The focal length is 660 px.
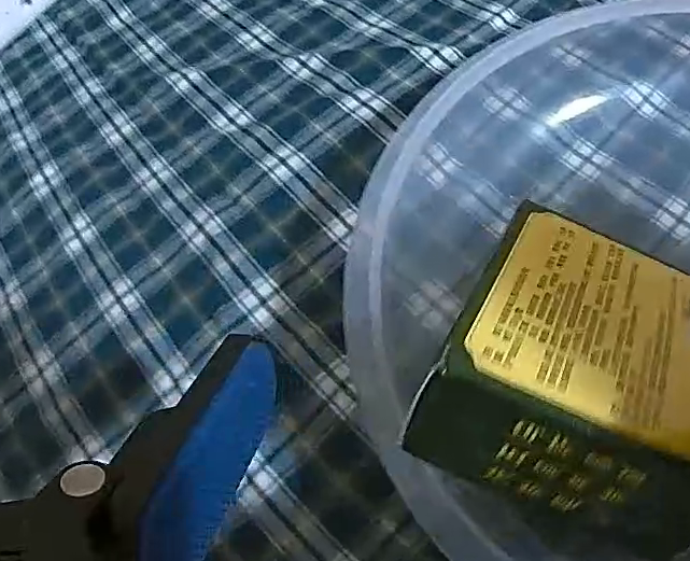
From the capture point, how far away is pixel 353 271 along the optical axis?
173mm

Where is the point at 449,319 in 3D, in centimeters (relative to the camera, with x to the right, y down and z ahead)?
(3.0, 1.2, 19.5)

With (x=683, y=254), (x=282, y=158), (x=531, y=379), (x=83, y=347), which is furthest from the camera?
(x=282, y=158)

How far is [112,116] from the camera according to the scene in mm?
274

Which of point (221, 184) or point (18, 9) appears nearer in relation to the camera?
point (221, 184)

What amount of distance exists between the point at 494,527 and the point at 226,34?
24.3 centimetres

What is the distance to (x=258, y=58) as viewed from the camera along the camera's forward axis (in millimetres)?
279

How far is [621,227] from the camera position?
7.80 inches

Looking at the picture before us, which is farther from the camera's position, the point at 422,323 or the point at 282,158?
the point at 282,158

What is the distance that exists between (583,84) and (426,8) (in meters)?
0.088

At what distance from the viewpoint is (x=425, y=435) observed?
5.02 inches

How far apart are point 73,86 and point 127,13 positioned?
2.15 inches

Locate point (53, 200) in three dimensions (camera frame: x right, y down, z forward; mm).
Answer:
(-121, -27, 252)

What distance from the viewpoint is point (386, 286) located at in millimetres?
170

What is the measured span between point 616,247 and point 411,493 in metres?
0.075

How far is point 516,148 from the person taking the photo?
22.0 cm

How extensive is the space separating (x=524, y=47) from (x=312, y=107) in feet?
0.280

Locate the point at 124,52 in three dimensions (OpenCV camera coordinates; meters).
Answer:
(-0.112, -0.104, 0.299)

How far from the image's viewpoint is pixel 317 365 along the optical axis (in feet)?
0.636

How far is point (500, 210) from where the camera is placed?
8.33 inches

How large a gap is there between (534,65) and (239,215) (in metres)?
0.114

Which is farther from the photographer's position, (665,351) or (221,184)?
(221,184)

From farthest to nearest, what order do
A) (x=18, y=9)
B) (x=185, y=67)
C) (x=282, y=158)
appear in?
(x=18, y=9), (x=185, y=67), (x=282, y=158)
